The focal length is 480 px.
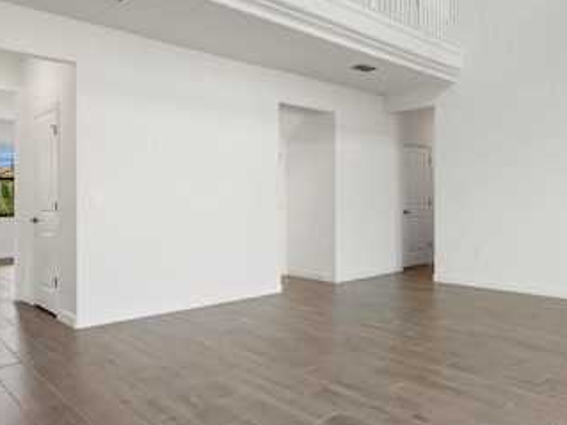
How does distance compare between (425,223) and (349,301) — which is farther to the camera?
(425,223)

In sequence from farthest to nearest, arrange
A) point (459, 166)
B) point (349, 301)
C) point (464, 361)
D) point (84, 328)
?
point (459, 166), point (349, 301), point (84, 328), point (464, 361)

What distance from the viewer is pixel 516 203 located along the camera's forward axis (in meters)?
5.75

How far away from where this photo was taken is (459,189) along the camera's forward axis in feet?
20.7

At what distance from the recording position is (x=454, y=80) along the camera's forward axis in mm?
6260

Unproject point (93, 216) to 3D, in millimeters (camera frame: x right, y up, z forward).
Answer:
(-1703, -28, 4402)

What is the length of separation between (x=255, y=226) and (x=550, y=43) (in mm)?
4041

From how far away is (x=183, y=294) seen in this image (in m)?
5.00

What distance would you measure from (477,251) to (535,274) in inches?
30.1

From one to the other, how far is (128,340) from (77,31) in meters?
2.69

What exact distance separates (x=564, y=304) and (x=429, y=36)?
3.39m

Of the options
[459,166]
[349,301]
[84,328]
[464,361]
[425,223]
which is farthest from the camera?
[425,223]

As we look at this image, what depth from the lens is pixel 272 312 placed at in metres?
4.87

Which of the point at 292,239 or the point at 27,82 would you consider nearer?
the point at 27,82

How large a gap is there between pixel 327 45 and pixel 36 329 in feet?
12.4

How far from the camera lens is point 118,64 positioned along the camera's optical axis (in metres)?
4.52

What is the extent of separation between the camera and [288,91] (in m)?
5.95

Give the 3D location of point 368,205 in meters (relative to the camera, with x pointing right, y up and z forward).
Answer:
(1.28, 0.11, 7.04)

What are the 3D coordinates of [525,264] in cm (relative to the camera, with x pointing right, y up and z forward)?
(293, -62, 568)

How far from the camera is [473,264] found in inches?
243

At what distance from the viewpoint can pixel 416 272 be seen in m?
7.38

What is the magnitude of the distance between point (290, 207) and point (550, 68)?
386 centimetres

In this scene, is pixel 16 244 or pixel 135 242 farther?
pixel 16 244
